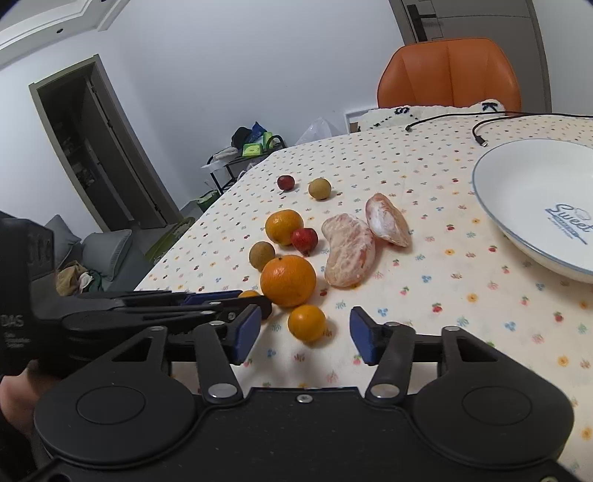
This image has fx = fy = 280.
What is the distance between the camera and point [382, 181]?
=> Point [382, 181] sits about 12.6 inches away.
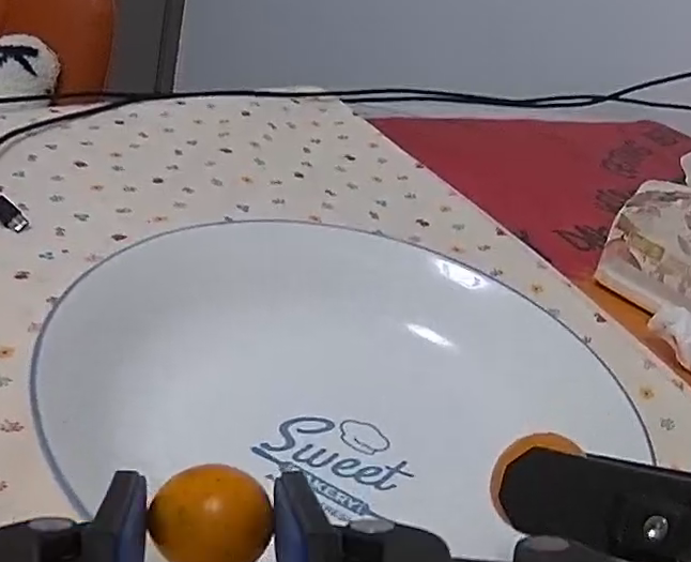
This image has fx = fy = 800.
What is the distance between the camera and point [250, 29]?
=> Point [250, 29] sits about 60.3 inches away.
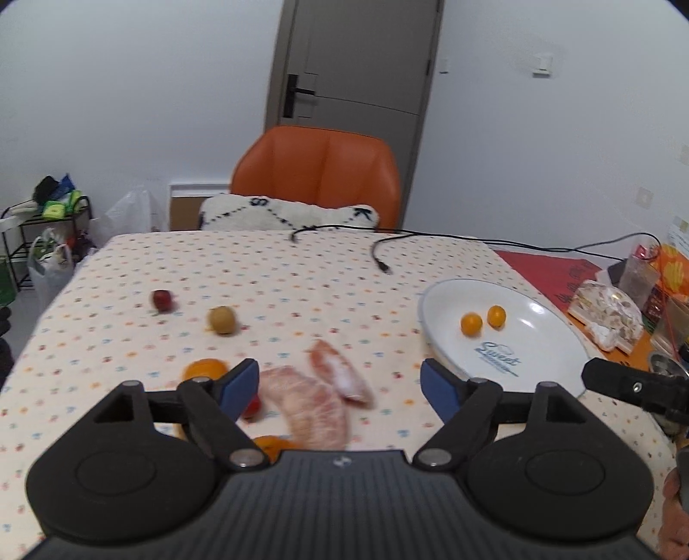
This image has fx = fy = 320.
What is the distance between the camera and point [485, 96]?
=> Point [485, 96] sits about 44.2 inches away.
